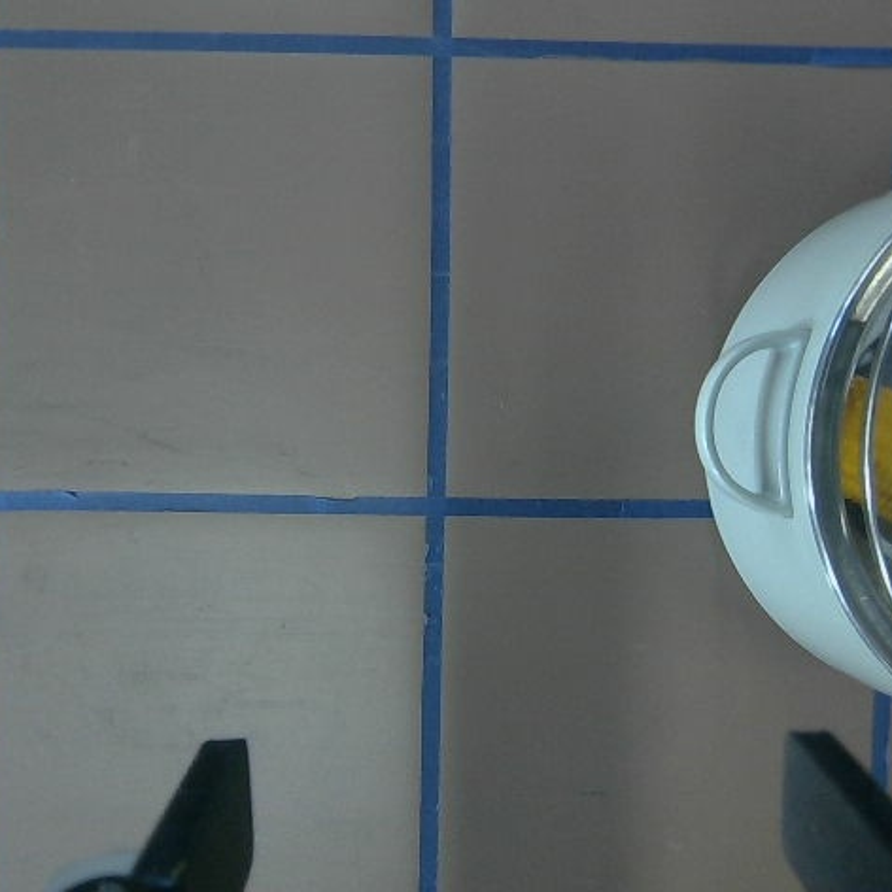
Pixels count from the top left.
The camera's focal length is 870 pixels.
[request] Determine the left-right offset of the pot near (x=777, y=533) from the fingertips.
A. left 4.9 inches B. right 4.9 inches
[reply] B.
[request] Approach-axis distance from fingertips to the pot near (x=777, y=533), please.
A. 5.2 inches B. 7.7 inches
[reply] B.
